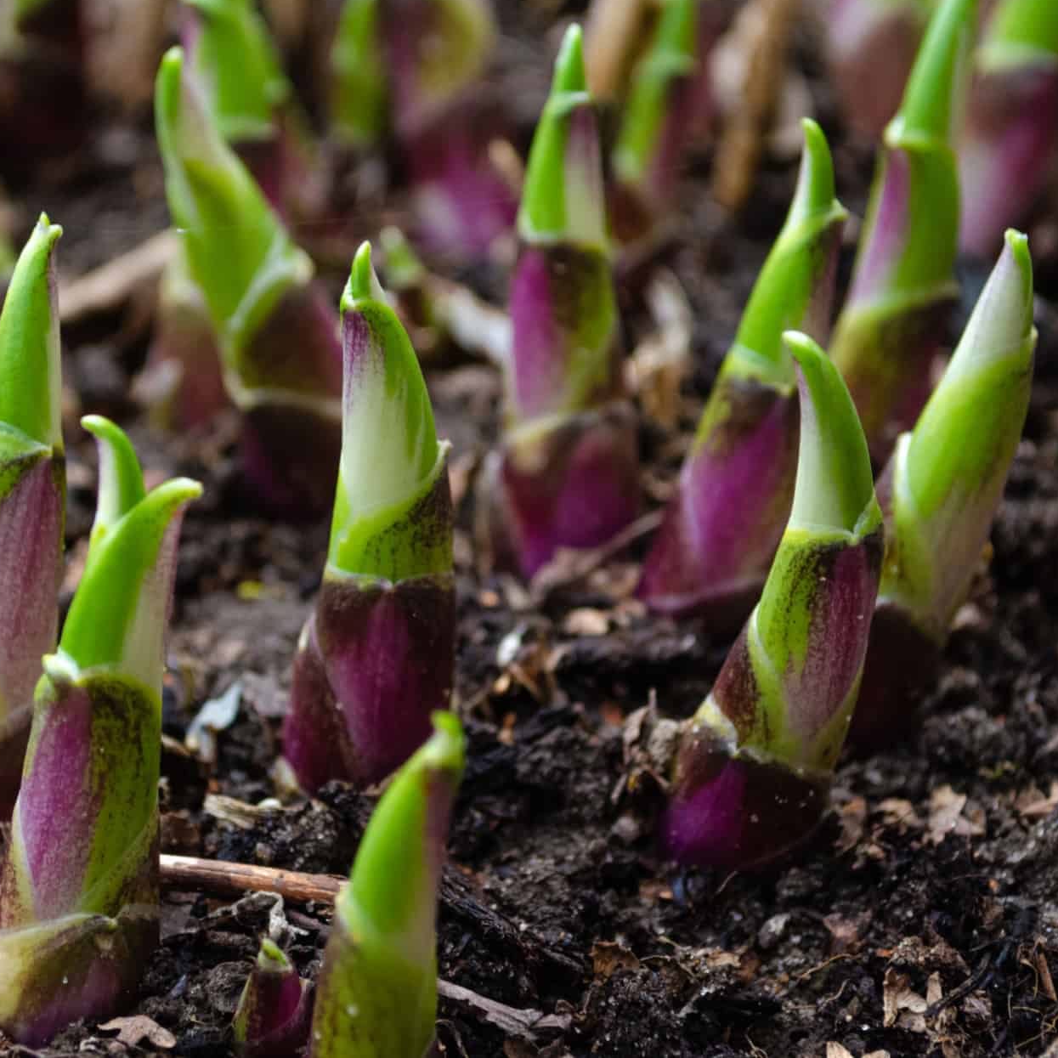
### I'm checking: the pointed leaf tip at x=942, y=55 further than 60 cm from the camera? Return a boolean.
false

### Need depth of the dried twig at x=245, y=878 from the camera. Use centimetres.
31.5 cm

### dist the dried twig at x=245, y=878 to the pointed leaf tip at x=942, y=55? Use centimetres.
15.1 cm

### Would you say the point at x=319, y=403 lies more than 20 cm from where the camera is? Return a boolean.
true

